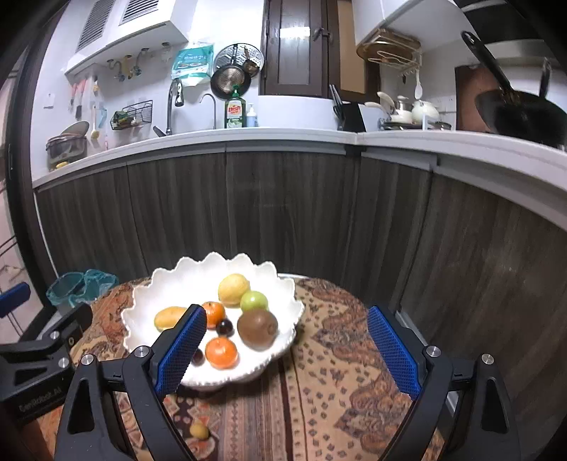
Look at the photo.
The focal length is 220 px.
Query: I want to know how far the spot at [401, 244] is from the camera. A rough figure will do. Don't use digits.
Result: Forty-five centimetres.
Query: Camera-to-spot at [417, 332] range? A rough figure will do. Don't use digits.
Result: Thirty-eight centimetres.
Query: Give me the depth of the spot at [380, 150]. A rough figure will do. Don't use digits.
Result: Fifty-three centimetres.
Query: For this photo, is the spot at [291, 422] or the spot at [460, 316] closer to the camera?
Result: The spot at [291, 422].
Query: Along the viewing direction, how far away is the spot at [254, 250]? A rough figure will do. Don't use digits.
Result: Eighty centimetres.
Query: Can you tell how far the spot at [346, 185] is from the camera? A rough figure will do. Don't use digits.
Result: Seventy-two centimetres.
